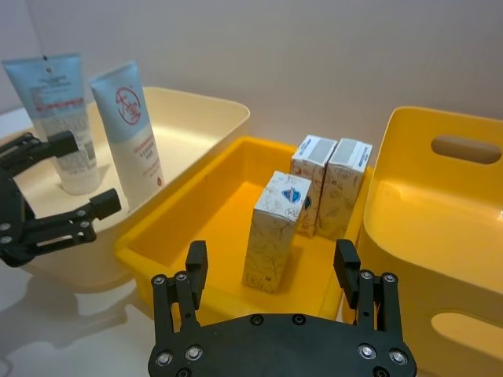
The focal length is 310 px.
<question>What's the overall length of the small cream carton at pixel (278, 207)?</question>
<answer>113 mm</answer>
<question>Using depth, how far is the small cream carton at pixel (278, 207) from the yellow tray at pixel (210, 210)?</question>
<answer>148 mm</answer>
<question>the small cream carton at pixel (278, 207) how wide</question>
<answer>35 mm</answer>
